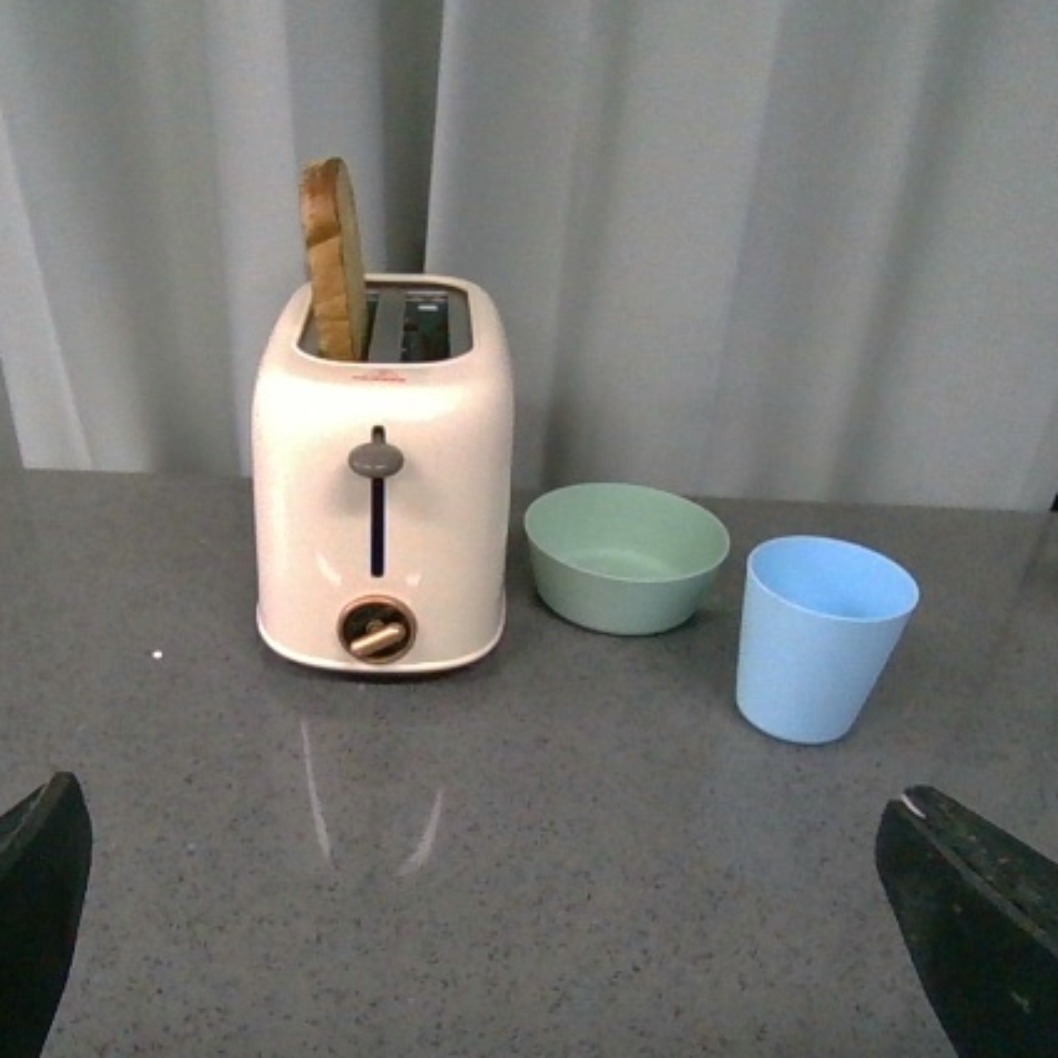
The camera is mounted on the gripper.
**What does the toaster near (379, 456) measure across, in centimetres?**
12.3 centimetres

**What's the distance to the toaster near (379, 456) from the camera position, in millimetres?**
440 millimetres

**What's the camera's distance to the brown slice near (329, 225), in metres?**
0.486 metres

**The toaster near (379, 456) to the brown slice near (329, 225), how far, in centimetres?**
13.1 centimetres

